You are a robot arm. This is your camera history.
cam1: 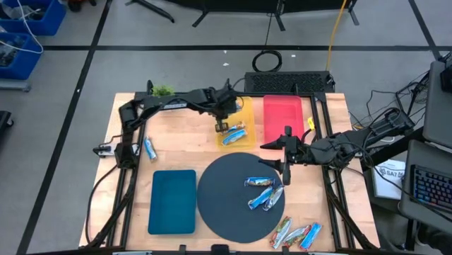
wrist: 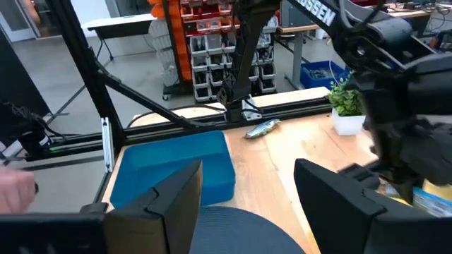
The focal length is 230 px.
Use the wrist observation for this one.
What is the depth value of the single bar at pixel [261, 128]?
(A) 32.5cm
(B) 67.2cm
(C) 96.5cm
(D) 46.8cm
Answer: (B)
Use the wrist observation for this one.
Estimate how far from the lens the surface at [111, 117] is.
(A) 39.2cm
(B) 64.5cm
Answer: (B)
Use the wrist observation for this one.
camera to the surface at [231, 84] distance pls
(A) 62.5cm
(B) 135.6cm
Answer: (A)
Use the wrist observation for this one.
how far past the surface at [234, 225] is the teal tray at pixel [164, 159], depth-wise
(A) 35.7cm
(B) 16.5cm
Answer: (B)
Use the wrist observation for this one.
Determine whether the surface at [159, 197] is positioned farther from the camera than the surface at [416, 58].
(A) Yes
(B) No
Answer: (B)
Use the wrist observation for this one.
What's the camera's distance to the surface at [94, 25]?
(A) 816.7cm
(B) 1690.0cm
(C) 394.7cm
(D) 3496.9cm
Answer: (C)
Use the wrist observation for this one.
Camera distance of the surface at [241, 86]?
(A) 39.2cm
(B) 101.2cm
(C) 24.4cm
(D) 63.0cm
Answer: (D)
